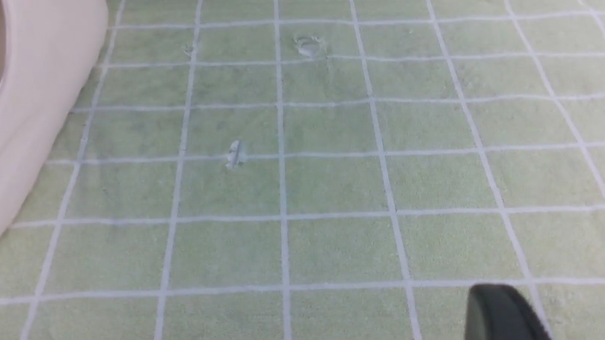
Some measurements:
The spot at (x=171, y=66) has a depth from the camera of 38.5 cm.
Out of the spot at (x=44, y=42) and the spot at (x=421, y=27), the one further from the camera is the spot at (x=421, y=27).
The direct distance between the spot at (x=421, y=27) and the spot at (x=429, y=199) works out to 14.3 cm.
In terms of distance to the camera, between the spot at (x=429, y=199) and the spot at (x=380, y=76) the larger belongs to the spot at (x=380, y=76).
